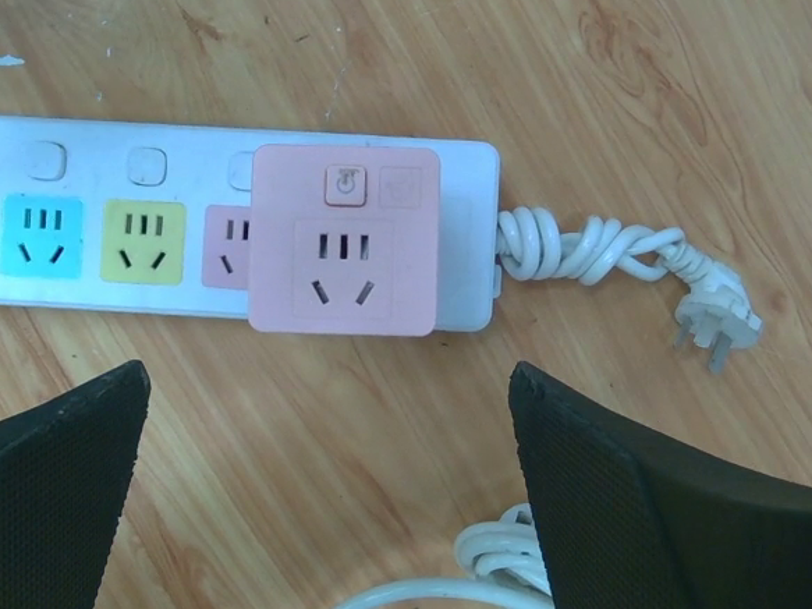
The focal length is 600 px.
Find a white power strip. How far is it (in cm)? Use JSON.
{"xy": [50, 167], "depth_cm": 24.2}
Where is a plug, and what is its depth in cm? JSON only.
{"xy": [715, 314], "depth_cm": 25.1}
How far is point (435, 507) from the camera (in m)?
0.274
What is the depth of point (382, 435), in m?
0.274
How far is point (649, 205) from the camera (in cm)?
27.5
